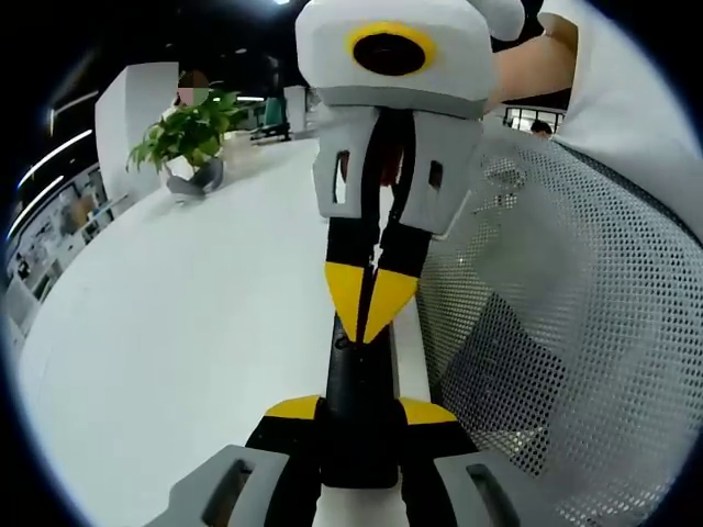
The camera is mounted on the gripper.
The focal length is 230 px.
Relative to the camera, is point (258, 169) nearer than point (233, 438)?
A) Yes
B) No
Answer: B)
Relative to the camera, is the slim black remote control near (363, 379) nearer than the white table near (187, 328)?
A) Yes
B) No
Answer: A)
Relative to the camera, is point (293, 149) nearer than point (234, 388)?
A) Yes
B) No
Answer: B)
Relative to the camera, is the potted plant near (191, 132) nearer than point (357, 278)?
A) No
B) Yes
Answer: A)
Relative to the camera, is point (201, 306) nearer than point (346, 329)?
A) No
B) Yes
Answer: A)
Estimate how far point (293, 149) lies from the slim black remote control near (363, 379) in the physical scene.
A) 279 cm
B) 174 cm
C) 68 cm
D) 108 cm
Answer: D)
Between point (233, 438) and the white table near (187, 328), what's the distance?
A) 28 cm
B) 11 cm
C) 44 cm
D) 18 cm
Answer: B)
